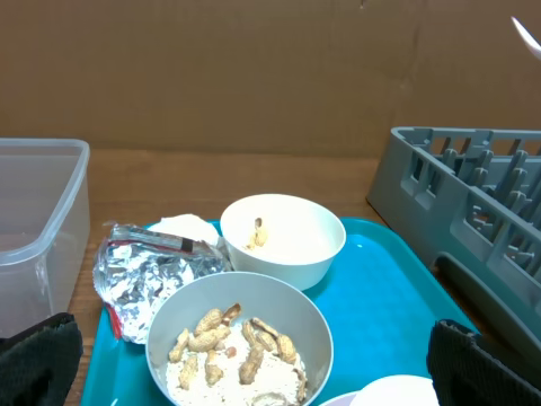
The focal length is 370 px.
Prompt: sideways move needed to align with the scrap-filled bowl seen at (273,302)?
Response: right: 0.6 inches

Prompt: How far does the TCP still need to travel forward to reach the level of the teal tray seen at (381,299)?
Response: approx. 7.8 inches

Prompt: Would a 14 inches advance of the TCP along its approach vector fall short of the scrap-filled bowl seen at (273,302)?
Response: no

Prompt: How far forward of the tool tip is the foil wrapper seen at (148,263), along the tool axis?
Response: approx. 6.6 inches

Prompt: What's the left-right separation from the fingertips to the teal tray seen at (381,299)?
Response: right: 4.7 inches

